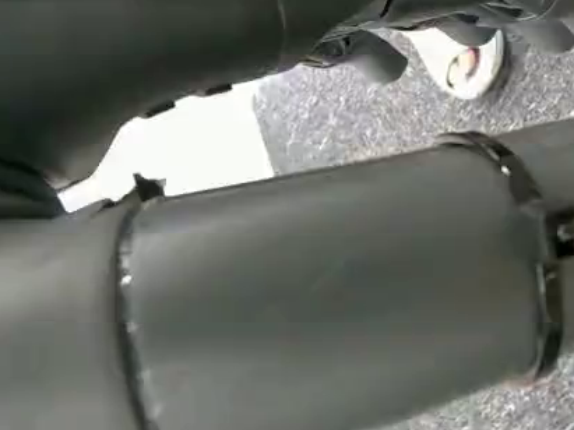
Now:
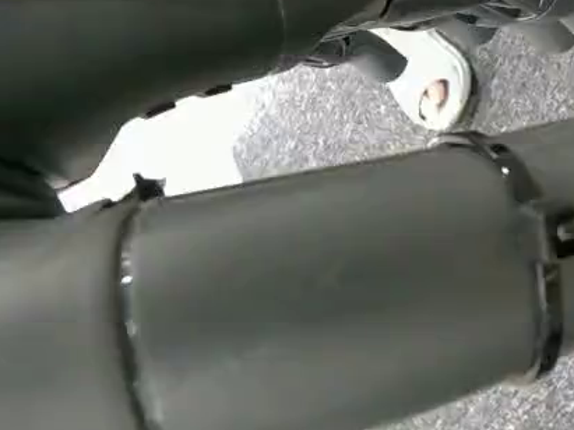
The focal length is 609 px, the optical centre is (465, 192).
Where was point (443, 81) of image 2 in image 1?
[474, 49]
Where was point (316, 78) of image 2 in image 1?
hidden
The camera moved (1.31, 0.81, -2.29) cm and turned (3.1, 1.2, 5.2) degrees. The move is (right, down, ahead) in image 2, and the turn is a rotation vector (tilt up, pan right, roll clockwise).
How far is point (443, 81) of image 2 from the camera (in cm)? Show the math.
Same point in image 1: (474, 49)
Lens distortion: small
Corrected for the turn = (474, 49) rotated by (-3.1, -1.2, -5.2) degrees = (450, 84)
Shift in x = 450 - 443 = 7 px, too small to triangulate
Depth by eye ~ 97.9 cm
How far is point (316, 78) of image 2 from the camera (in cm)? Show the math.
Same point in image 1: hidden, so can't triangulate
Depth by eye ~ 137.2 cm
